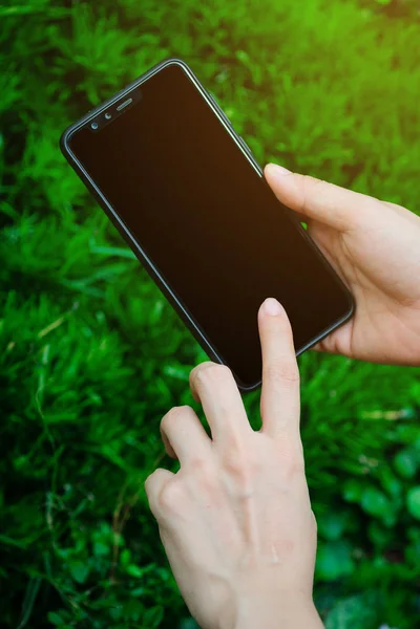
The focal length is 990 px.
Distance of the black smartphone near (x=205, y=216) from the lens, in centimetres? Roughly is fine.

About 48 cm.

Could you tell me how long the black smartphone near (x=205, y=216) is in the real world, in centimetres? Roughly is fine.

About 15 cm.

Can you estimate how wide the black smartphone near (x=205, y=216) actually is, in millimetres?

About 72 mm.

